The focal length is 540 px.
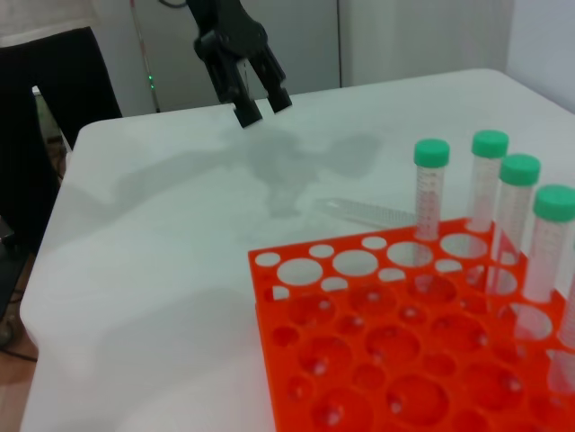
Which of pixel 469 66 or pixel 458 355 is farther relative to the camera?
pixel 469 66

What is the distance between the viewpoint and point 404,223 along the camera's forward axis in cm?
49.8

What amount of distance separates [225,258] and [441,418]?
248mm

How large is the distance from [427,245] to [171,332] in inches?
7.46

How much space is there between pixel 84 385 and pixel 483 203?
11.17 inches

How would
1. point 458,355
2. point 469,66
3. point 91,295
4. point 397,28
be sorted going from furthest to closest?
point 397,28 > point 469,66 > point 91,295 > point 458,355

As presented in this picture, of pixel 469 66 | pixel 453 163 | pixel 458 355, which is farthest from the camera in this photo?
pixel 469 66

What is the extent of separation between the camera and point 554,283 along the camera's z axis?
1.035ft

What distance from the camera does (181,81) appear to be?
1.868 meters

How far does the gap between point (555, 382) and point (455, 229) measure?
118 millimetres

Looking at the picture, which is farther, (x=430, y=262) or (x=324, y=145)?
(x=324, y=145)

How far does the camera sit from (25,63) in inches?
45.50

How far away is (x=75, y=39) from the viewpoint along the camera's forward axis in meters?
1.197

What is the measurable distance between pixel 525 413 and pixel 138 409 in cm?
21.9

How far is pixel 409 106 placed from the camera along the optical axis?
734 mm

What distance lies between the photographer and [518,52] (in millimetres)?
804

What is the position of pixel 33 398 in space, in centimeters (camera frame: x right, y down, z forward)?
(-16.4, 11.4, 34.7)

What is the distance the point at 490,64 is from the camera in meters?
0.893

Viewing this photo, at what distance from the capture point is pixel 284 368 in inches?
11.00

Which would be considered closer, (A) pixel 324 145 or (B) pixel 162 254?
(B) pixel 162 254

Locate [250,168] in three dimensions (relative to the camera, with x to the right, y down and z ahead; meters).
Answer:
(-0.048, -0.054, 0.602)

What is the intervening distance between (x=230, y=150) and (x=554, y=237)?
1.365 feet

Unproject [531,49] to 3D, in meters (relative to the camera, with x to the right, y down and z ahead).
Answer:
(0.334, -0.235, 0.771)
